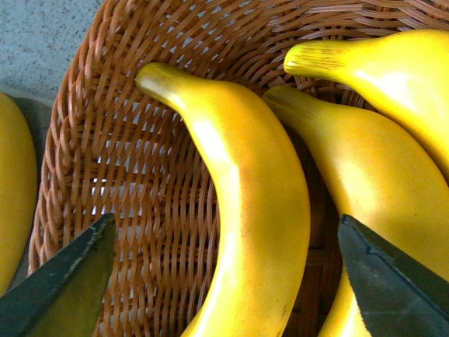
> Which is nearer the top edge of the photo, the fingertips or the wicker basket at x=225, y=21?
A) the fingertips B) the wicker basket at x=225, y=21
B)
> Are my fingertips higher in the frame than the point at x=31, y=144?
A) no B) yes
A)
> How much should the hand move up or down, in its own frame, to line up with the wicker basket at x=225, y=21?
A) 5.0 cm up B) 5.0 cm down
A)
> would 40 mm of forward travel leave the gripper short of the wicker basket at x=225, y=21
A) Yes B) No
A)
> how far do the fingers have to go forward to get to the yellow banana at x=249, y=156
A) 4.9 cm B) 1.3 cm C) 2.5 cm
C)
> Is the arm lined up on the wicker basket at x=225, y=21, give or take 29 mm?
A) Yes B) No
B)
